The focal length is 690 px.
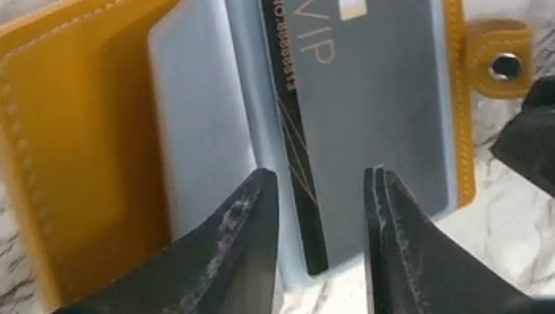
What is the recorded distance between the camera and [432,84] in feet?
0.653

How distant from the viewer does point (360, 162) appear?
19.2cm

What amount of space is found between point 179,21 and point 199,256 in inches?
3.06

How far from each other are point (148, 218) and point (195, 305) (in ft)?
0.356

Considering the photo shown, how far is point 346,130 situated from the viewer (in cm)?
18.7

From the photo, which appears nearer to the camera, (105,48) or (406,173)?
(105,48)

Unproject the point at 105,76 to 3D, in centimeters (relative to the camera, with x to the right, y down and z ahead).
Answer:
(-4.0, -1.9, 16.4)

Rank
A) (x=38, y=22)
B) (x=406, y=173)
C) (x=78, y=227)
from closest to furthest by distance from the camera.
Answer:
(x=38, y=22) < (x=78, y=227) < (x=406, y=173)

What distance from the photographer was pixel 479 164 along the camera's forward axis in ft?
0.771

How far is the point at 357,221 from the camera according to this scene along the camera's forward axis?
0.645ft

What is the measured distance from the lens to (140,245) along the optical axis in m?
0.186

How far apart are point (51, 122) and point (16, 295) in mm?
45

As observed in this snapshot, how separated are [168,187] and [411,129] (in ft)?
0.235

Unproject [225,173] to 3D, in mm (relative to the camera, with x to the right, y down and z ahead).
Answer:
(-12, 4, 173)

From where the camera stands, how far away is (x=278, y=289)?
0.208 m

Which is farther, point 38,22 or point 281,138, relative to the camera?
point 281,138

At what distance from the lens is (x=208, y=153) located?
0.171m

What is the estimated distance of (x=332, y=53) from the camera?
0.584 ft

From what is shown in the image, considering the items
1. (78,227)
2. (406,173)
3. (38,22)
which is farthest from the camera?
(406,173)

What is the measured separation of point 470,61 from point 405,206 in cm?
10.2

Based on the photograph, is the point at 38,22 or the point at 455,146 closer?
the point at 38,22

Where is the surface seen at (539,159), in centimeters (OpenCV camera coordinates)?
(6.6, 0.1, 16.6)
